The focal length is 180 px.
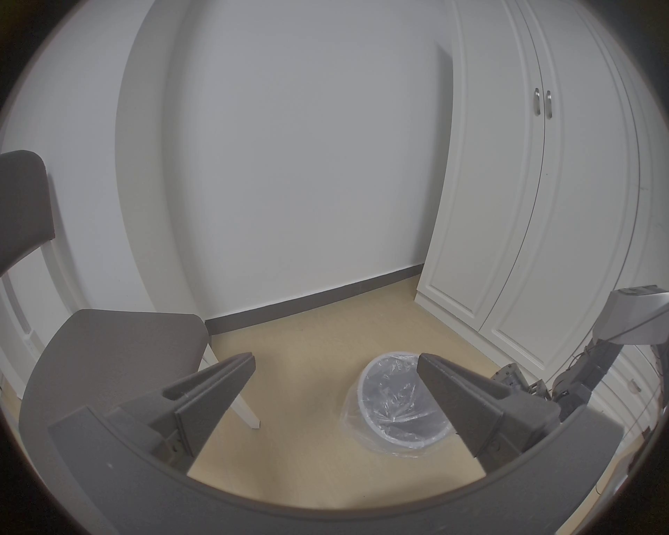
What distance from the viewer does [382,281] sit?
110.5cm

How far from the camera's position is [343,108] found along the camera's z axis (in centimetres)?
54.3

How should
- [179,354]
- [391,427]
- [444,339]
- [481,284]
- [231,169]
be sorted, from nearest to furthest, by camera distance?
[179,354], [391,427], [231,169], [481,284], [444,339]

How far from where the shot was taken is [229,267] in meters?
0.616

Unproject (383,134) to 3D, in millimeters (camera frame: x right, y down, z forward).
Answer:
(221, -594, 668)

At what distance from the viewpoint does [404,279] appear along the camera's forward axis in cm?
122.7

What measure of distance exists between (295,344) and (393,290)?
69.2cm

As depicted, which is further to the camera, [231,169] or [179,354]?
[231,169]

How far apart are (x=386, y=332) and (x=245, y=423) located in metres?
0.667

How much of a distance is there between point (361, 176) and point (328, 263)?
417mm

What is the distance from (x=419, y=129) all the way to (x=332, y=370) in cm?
120.2

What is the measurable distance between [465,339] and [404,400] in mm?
569

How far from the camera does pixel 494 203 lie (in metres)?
0.522

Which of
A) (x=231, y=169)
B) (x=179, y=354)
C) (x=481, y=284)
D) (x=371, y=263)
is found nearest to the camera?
(x=179, y=354)

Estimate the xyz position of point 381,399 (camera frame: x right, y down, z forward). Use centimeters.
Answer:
(12.4, 34.1, 39.3)

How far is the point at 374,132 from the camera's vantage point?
64.7 cm

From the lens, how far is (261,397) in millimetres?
488

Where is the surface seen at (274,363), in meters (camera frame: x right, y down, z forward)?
(-0.224, 0.363, 0.614)

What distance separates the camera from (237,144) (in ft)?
1.479

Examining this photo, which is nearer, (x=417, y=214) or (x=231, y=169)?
(x=231, y=169)

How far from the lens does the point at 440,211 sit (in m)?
0.740

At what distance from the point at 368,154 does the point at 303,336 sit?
83.4 centimetres

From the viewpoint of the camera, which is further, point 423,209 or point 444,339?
point 423,209
